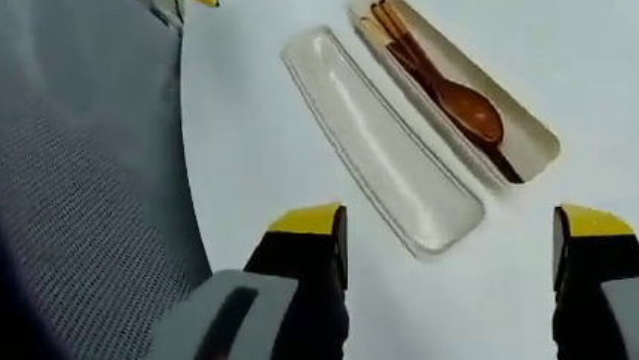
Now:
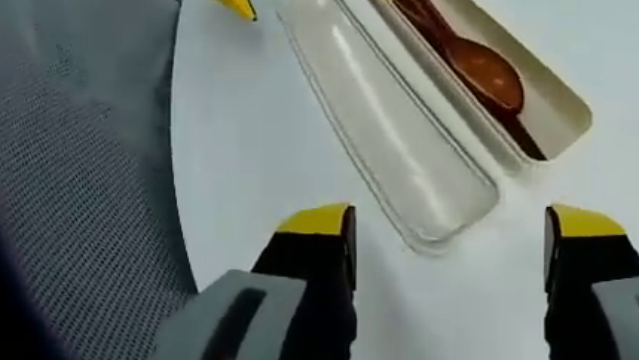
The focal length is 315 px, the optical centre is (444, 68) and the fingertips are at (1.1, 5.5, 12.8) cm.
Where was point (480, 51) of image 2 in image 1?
[466, 93]
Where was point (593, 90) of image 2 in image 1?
[564, 119]
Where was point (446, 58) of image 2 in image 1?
[437, 101]
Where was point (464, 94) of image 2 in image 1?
[452, 130]
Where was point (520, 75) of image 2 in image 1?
[500, 111]
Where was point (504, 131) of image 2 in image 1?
[487, 160]
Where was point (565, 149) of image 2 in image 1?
[538, 173]
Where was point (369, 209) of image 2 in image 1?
[375, 225]
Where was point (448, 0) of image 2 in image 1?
[435, 45]
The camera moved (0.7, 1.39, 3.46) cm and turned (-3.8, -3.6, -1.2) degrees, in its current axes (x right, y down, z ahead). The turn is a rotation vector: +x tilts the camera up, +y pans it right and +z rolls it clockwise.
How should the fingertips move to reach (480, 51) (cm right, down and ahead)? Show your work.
In image 1: (466, 93)
Lens distortion: small
With the camera's turn undone = (466, 93) rotated by (3.8, 3.6, 1.2) degrees = (486, 73)
Disparity in y = 73 - 51 = 22 px
Pixels from centre = 73 - 68 = 5 px
Depth = (focal length * move down - pixels from centre * move ahead) / disparity = (315 * 1.39 - 5 * 3.46) / 22 = (437.85 - 17.3) / 22 = 420.55 / 22 = 19.1 cm
Right of the camera = (x - centre x) * depth / focal length = (480 - 444) * 19.1 / 315 = 2.2 cm
Down from the camera = (y - centre y) * depth / focal length = (51 - 68) * 19.1 / 315 = -1.0 cm
From the fingertips = (right, down, depth) - fingertips = (2.2, -1.0, 19.1) - (1.1, 5.5, 12.8) = (1.1, -6.5, 6.3) cm
Would the fingertips close on that exact spot? no
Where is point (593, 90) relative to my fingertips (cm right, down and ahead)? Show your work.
In image 1: (564, 119)
Lens distortion: too large to triangulate
Depth ~ 19.5 cm
Right of the camera ~ 10.0 cm
Down from the camera ~ 1.4 cm
From the fingertips = (right, down, depth) - fingertips = (10.0, 1.4, 19.5) - (1.1, 5.5, 12.8) = (8.9, -4.1, 6.7) cm
Would the fingertips close on that exact spot? no
